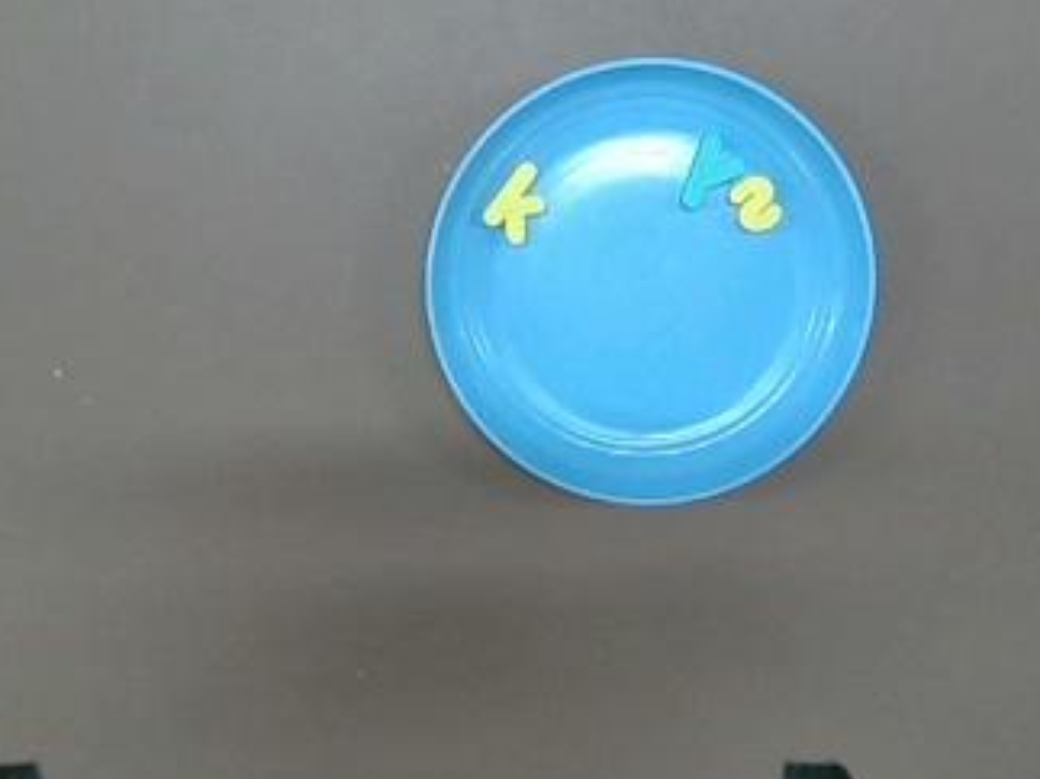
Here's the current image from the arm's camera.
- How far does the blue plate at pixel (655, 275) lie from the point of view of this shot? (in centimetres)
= 56
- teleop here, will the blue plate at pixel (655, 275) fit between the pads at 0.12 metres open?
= nope
